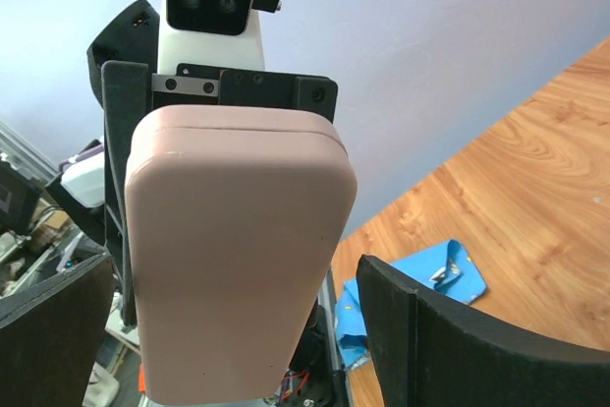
distance from camera to the pink case at pixel (241, 181)? In m, please. Tell me briefly.

Depth: 0.12 m.

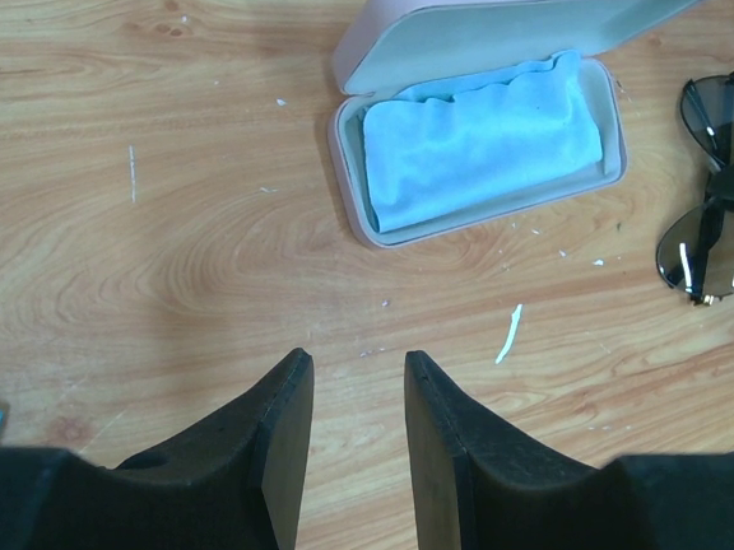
distance from camera to the lid at pixel (441, 28)? In m, please. Tell me briefly.

Depth: 0.21 m.

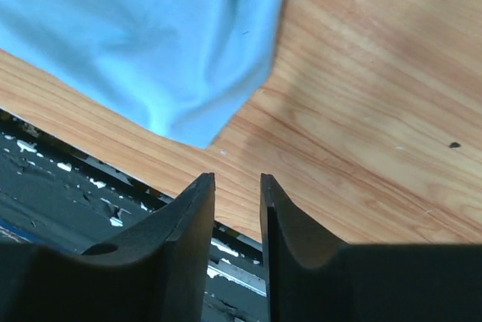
distance from camera to the light-blue cloth at pixel (141, 14)? In m, please. Tell me briefly.

Depth: 0.16 m.

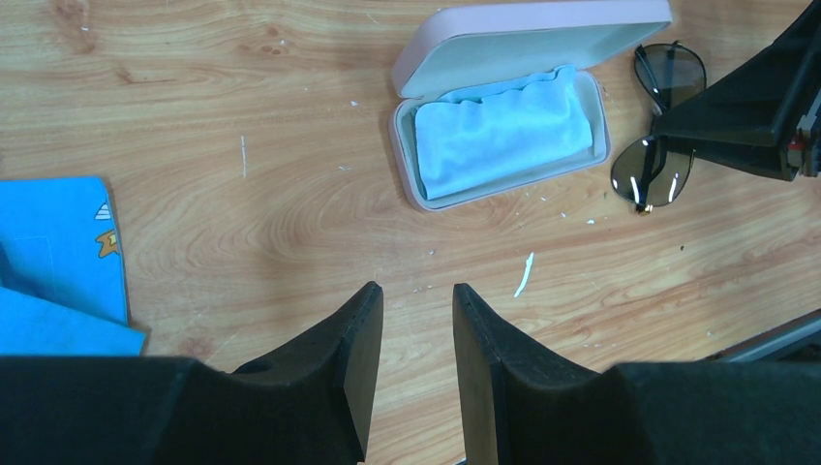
distance from camera to the lid at pixel (545, 43)? In m, please. Tell me briefly.

Depth: 0.23 m.

